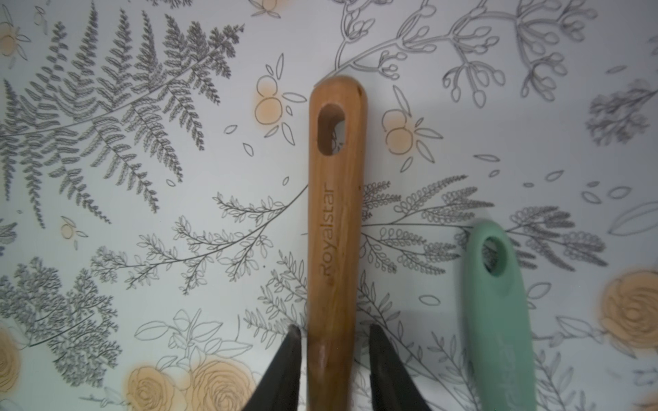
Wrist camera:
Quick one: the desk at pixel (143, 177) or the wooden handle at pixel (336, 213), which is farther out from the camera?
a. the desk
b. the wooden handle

a. the desk

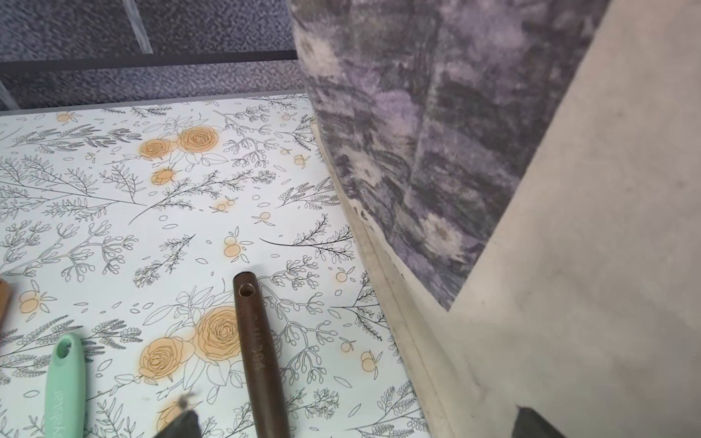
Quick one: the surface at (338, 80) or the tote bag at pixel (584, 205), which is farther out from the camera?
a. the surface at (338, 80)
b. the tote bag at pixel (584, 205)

a. the surface at (338, 80)

